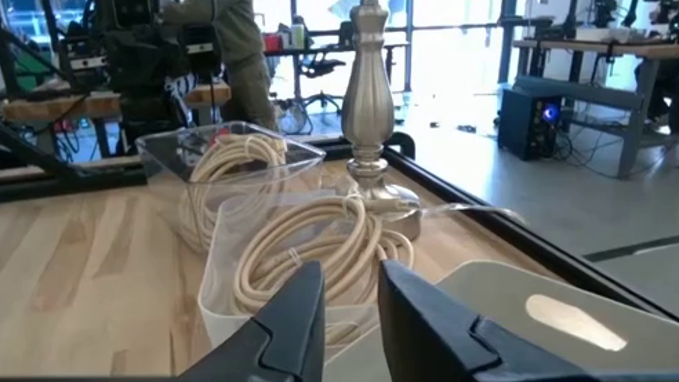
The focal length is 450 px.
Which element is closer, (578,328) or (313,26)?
(578,328)

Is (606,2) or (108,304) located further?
(606,2)

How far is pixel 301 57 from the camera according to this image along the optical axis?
169.61 inches

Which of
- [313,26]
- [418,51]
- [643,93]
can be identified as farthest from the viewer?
[418,51]

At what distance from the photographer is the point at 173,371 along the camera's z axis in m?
0.321

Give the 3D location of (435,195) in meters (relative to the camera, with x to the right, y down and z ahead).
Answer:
(0.131, 0.006, 0.625)

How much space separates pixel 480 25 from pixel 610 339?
4997 mm

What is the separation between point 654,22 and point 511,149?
121.4 centimetres

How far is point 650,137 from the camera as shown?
10.542 feet

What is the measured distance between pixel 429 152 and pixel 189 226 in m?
3.503

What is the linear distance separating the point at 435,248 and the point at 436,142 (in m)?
3.724

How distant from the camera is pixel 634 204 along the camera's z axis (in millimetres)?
2721

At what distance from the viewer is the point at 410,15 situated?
4.753m

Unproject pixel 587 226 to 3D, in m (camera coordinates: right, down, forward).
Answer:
(1.327, 0.194, 2.458)

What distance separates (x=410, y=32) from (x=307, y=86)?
4.270 feet

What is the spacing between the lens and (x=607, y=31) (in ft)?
10.214

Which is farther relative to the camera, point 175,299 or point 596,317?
point 175,299

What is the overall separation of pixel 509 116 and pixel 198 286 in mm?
3532

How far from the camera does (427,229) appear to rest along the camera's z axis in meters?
0.535

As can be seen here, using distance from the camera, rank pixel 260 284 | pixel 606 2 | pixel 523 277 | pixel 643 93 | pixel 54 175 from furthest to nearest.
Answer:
1. pixel 606 2
2. pixel 643 93
3. pixel 54 175
4. pixel 260 284
5. pixel 523 277

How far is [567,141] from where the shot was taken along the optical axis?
3.543m

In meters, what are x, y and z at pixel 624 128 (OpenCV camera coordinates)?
(1.934, -0.419, 3.148)

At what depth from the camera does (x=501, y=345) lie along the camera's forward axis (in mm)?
68
